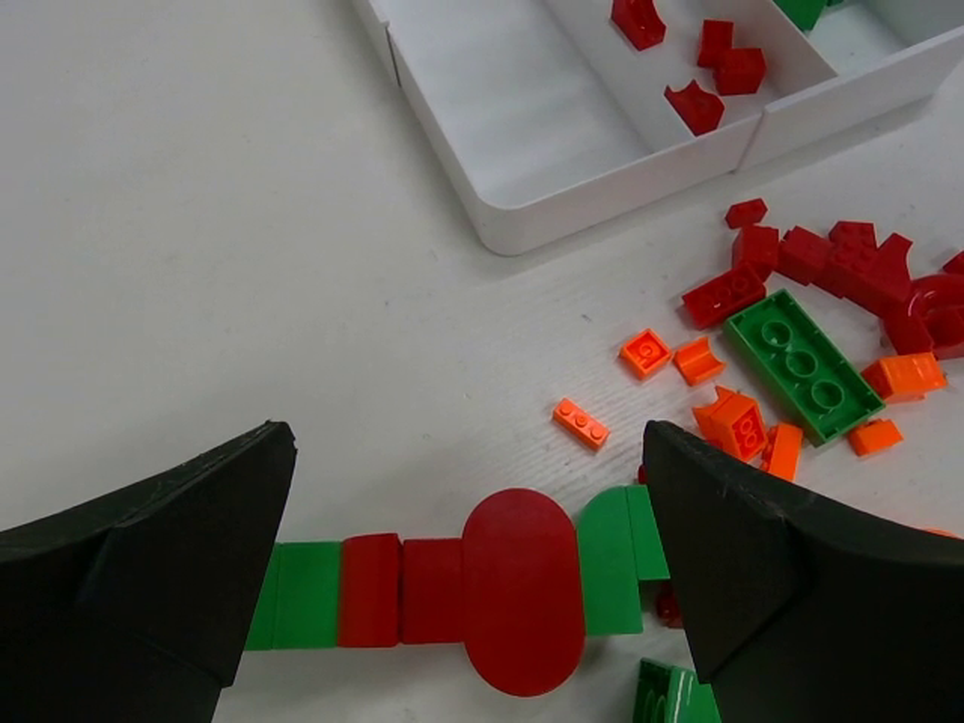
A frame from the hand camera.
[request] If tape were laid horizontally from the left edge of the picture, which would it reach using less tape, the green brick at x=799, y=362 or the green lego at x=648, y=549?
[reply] the green lego
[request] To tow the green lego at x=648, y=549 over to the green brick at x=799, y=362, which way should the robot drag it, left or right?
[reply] right
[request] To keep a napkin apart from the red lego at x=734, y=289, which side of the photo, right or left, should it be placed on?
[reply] left
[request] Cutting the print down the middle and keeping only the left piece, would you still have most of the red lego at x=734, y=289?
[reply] no
